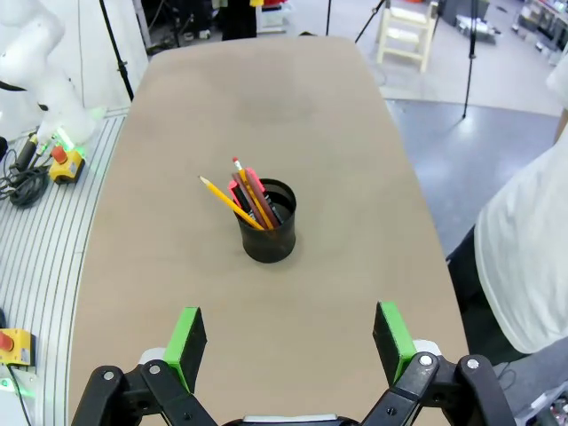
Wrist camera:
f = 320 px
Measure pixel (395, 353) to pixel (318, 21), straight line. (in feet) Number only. 11.4
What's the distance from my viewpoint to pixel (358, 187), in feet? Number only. 1.8
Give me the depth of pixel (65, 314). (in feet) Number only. 1.8
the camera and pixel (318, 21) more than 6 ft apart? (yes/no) yes
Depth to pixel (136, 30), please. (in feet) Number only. 5.7
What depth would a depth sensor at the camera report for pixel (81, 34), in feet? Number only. 4.5
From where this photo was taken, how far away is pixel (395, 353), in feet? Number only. 0.3
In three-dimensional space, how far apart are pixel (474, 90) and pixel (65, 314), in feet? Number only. 10.3
